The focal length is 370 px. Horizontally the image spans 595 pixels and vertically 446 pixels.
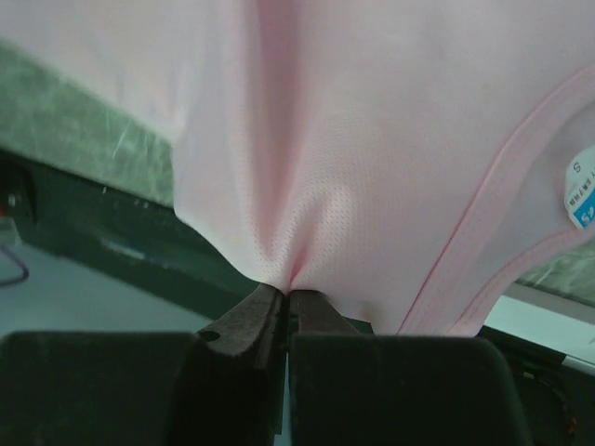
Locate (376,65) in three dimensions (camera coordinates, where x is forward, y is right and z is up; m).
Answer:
(0.181, 0.036, 0.078)

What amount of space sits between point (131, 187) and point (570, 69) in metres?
0.342

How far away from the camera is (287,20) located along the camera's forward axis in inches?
7.81

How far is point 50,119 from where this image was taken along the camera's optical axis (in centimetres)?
34.6

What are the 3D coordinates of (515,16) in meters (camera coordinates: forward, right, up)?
(0.165, 0.096, 0.094)

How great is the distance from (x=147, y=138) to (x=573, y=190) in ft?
0.997

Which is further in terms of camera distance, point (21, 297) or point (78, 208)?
point (21, 297)

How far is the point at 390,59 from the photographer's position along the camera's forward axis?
180 millimetres

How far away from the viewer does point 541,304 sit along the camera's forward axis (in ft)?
0.763

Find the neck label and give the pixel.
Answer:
[582,190]

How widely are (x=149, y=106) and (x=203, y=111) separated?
7.0cm

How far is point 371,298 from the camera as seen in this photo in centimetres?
14.4

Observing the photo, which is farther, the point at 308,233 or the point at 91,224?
the point at 91,224

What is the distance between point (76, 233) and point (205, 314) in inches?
6.94

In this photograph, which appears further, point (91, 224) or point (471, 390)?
point (91, 224)

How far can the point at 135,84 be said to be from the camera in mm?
278

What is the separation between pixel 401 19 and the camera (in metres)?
0.180

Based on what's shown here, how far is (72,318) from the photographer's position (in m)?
0.513
